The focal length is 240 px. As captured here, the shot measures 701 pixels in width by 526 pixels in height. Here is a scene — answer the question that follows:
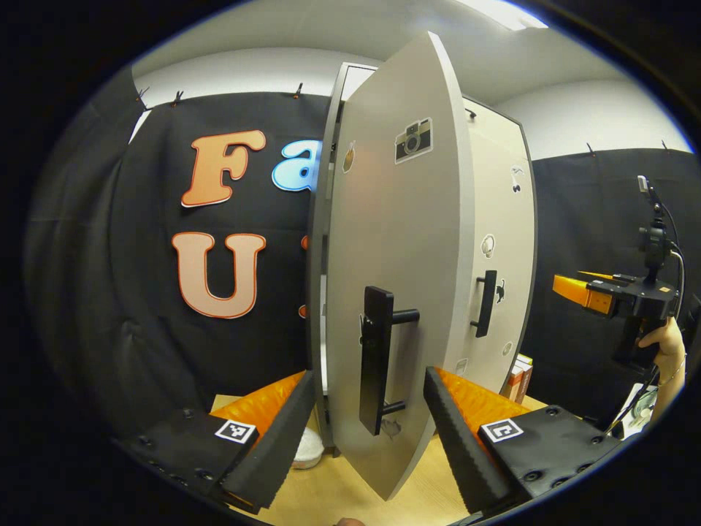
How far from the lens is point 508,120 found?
0.438 metres

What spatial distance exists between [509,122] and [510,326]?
64.9cm

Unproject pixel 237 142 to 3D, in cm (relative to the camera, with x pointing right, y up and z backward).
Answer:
(-39.3, 46.3, -63.0)

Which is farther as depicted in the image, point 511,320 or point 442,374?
point 511,320

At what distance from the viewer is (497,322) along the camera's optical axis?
0.437 metres

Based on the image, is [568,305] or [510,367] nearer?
[510,367]

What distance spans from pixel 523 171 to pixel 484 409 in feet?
2.158

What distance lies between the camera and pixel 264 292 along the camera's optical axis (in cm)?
68.6

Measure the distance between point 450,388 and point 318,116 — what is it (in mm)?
961

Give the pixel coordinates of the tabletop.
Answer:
(340,489)

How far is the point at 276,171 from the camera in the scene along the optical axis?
672 mm

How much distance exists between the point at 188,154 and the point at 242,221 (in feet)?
1.240

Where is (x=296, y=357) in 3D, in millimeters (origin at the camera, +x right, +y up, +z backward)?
(-196, -373, -742)

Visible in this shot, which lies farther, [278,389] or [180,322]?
[180,322]

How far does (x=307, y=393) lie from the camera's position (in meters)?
0.117

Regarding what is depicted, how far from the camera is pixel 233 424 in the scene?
6.6 centimetres

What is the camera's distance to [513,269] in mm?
444

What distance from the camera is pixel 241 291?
2.175 ft
